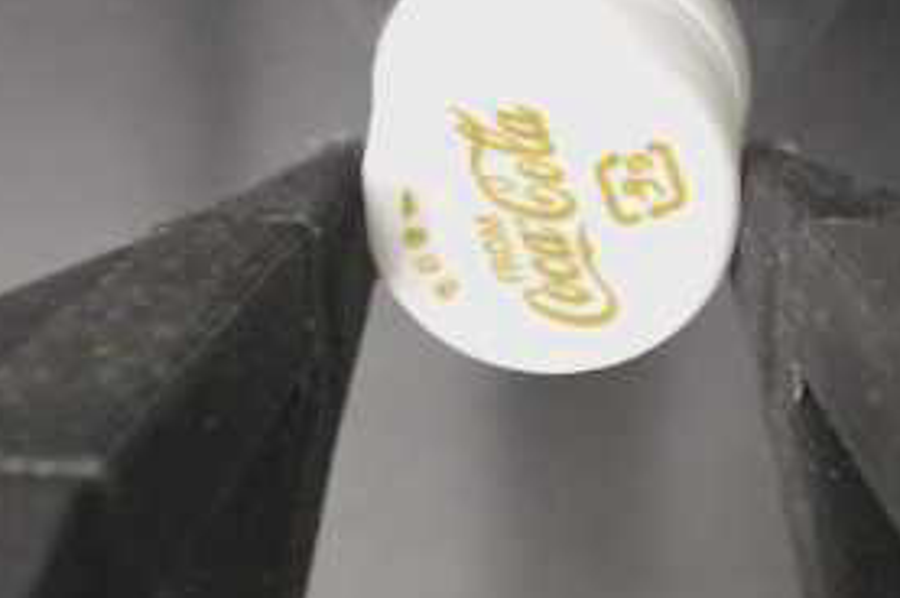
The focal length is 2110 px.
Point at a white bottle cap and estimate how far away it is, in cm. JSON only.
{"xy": [560, 183], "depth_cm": 17.3}
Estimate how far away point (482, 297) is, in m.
0.18
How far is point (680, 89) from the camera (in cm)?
17.2
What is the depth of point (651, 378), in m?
0.40
